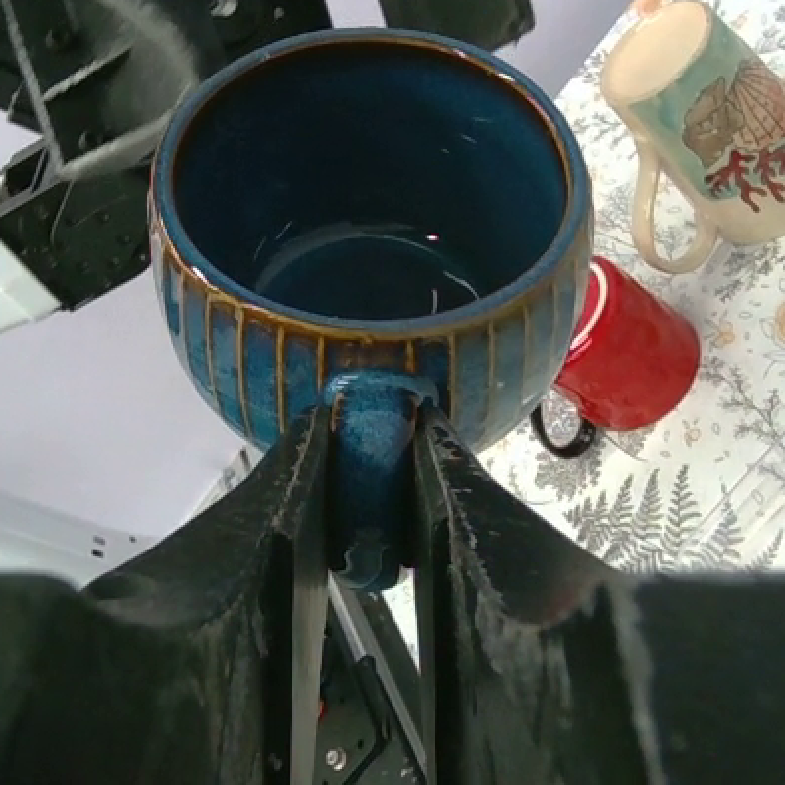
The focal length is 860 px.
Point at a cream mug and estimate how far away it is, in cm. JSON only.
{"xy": [728, 134], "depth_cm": 48.7}
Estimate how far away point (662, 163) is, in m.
0.517
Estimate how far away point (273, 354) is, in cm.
14.4
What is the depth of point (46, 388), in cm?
83.5
